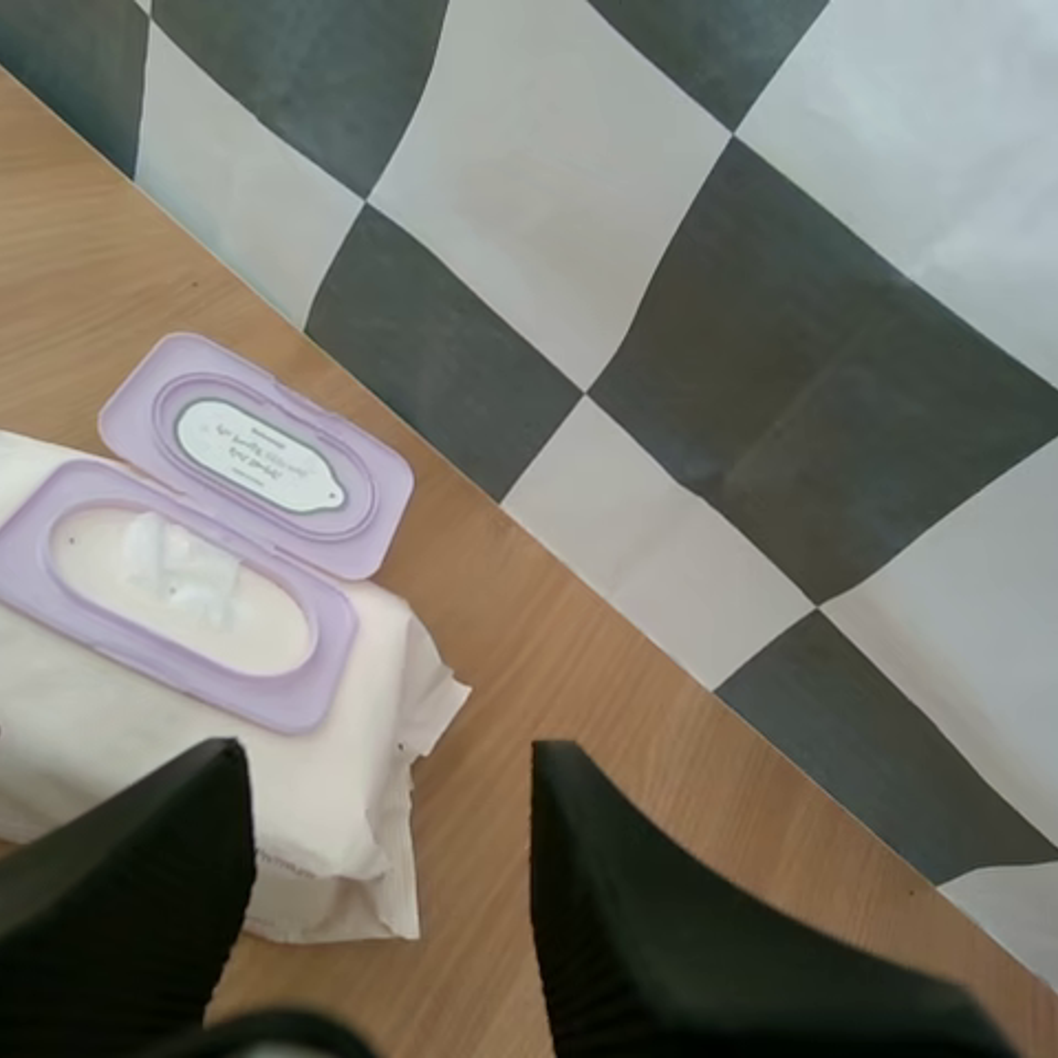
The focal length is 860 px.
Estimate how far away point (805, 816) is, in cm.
44.2
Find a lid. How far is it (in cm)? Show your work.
Pixel: (272, 463)
Endpoints: (130, 377), (391, 537)
Size in pixels = √((391 − 130)² + (537 − 377)²) = 306 px
True size ≈ 11.0 cm
Distance from the camera = focal length × true size / size in pixels = 860 × 11.0 / 306 = 30.9 cm
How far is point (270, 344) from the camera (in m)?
0.478
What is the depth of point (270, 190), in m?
0.468
